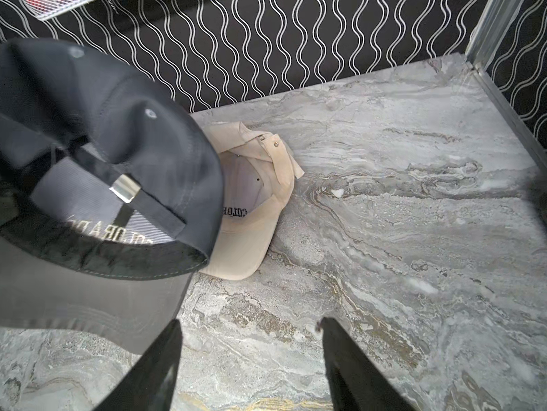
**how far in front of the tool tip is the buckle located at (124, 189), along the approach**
approx. 0.139m

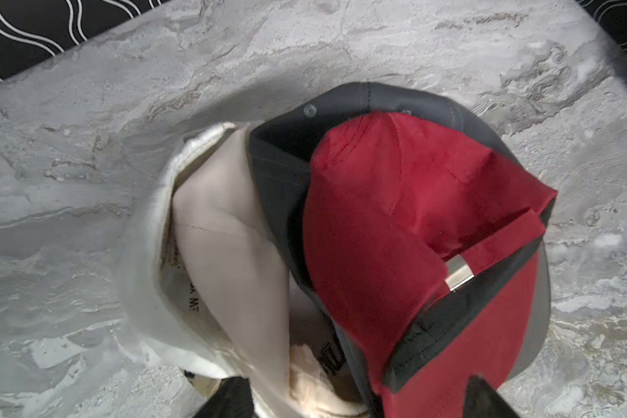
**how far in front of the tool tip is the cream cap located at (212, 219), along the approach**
approx. 0.081m

